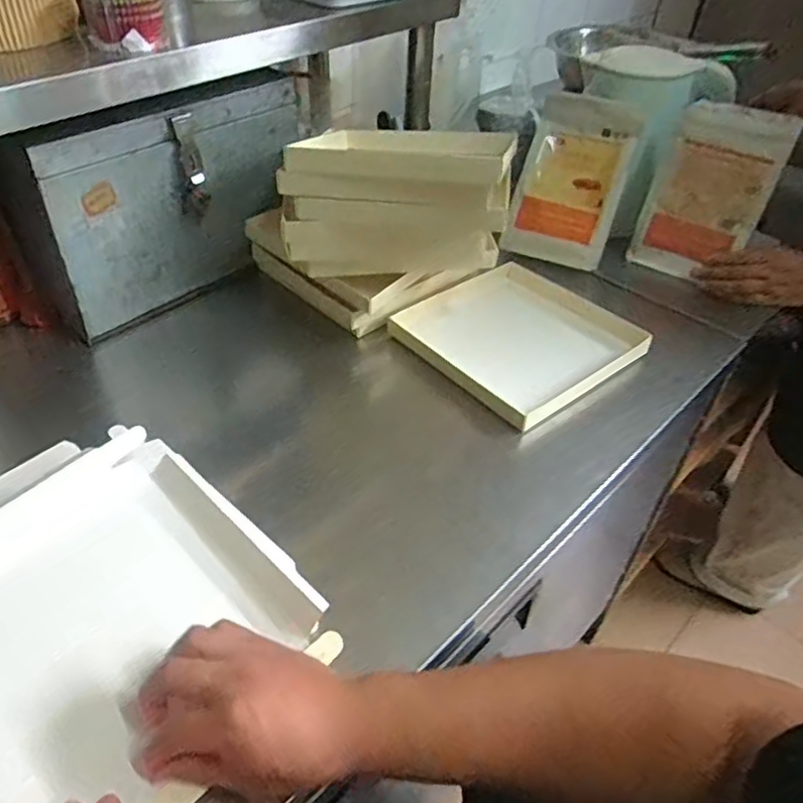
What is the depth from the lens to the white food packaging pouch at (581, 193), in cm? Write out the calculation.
Opposite edges: (601, 97), (550, 263)
Actual size across the line of sight ≈ 24.9 cm
Size in the image = √((601 − 550)² + (263 − 97)²) = 174 px
Focal length ≈ 650 px
Depth = focal length × actual size ÷ size in the image = 650 × 24.9 ÷ 174 = 93.0 cm
